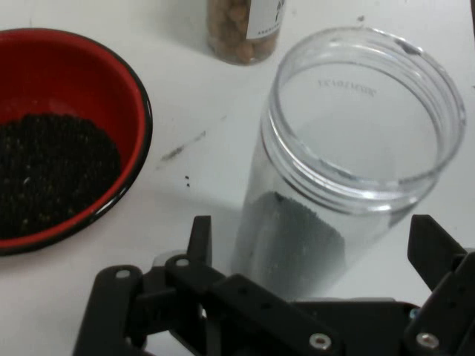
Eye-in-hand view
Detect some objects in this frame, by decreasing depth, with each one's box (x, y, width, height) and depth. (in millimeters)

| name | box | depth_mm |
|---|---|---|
| jar of brown nuts | [207, 0, 79, 65] | 349 |
| red bowl | [0, 29, 152, 226] | 316 |
| black seeds | [0, 114, 120, 125] | 293 |
| clear plastic jar | [232, 28, 233, 272] | 144 |

